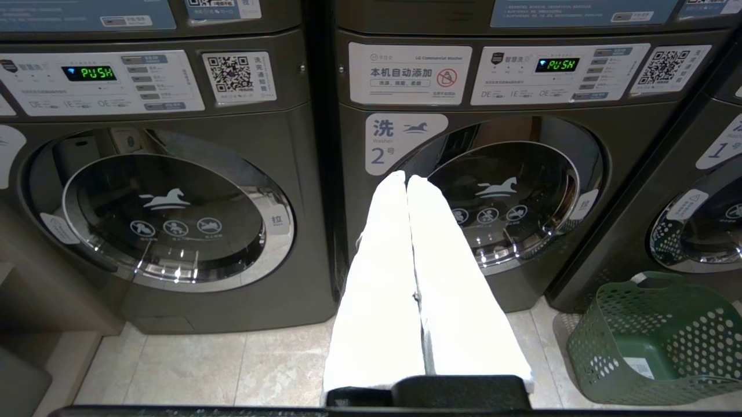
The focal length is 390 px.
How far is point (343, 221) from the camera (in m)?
0.985
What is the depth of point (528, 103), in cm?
67.5
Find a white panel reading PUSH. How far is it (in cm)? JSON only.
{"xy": [106, 83], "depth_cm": 58.9}
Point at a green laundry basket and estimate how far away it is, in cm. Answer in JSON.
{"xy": [655, 339], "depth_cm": 126.7}
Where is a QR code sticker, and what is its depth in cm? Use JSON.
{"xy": [230, 73], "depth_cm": 60.5}
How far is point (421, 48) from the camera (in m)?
0.591
